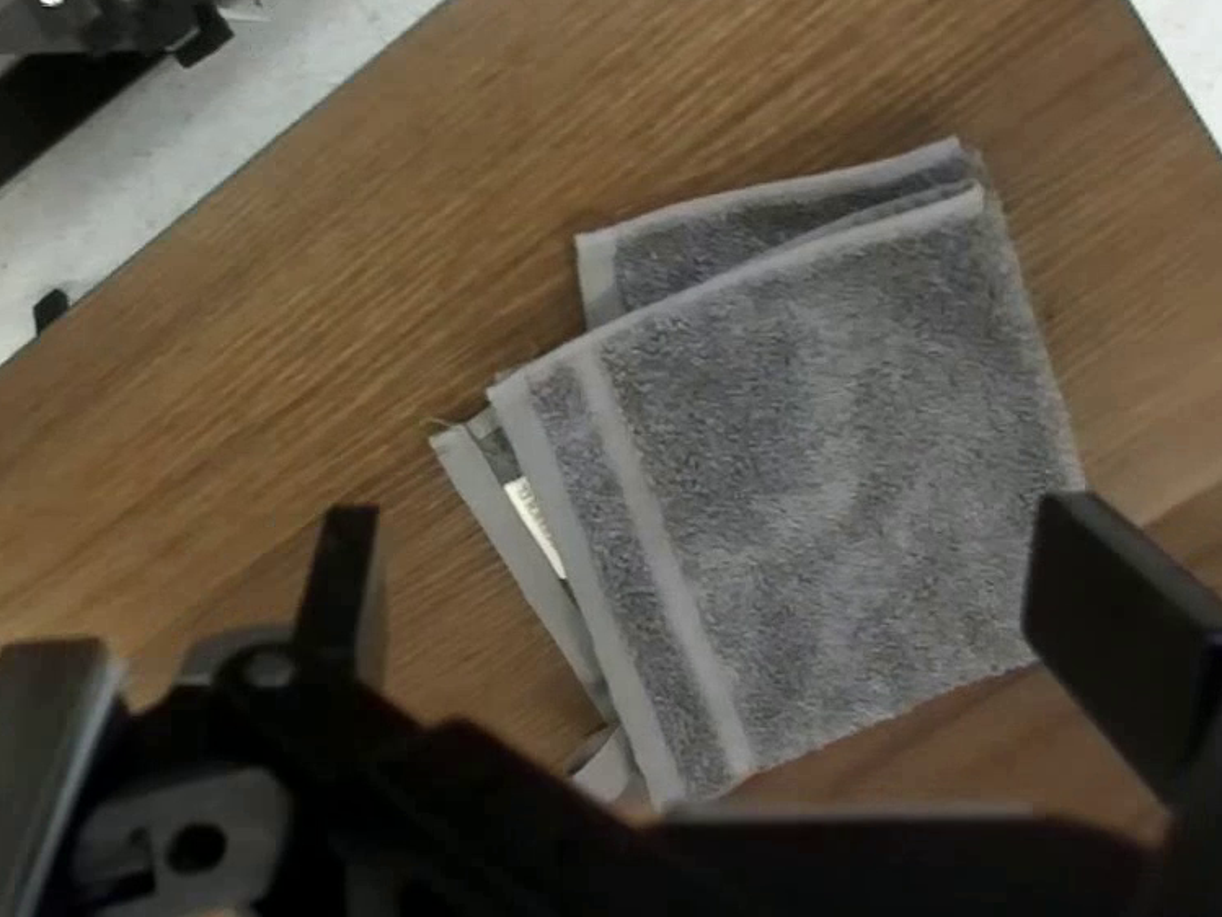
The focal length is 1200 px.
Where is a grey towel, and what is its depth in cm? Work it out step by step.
Pixel: (790, 444)
Endpoints: (572, 591), (1058, 395)
Size in pixels = sqrt((1058 - 572)^2 + (591 - 395)^2) = 524 px
Real size: about 17.7 cm
Depth = focal length * real size / size in pixels = 1200 * 17.7 / 524 = 40.5 cm
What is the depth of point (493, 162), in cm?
39.3
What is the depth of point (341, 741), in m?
0.100
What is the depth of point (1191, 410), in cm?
40.7
